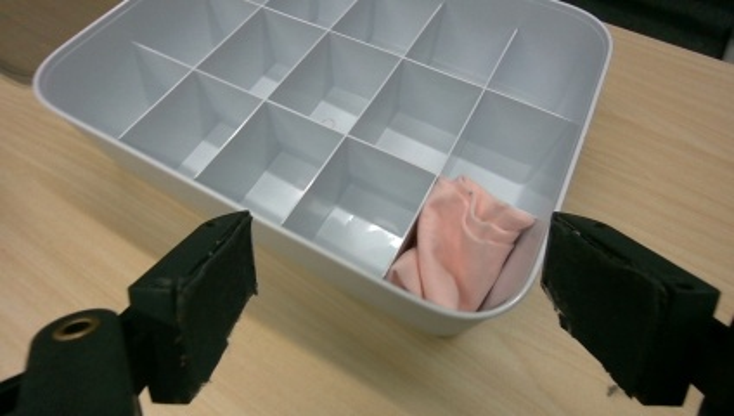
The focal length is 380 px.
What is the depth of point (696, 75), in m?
0.337
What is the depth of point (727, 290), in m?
0.244
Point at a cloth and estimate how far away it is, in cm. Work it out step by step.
Pixel: (447, 269)
Edge pixels: (417, 222), (499, 270)
Span in pixels = √((499 - 417)² + (270 - 222)²) = 95 px
Real span ≈ 5.2 cm
Distance from the camera = focal length × real span / span in pixels = 380 × 5.2 / 95 = 20.8 cm
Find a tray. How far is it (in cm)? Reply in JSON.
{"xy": [404, 101], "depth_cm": 29.6}
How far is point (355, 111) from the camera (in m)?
0.311
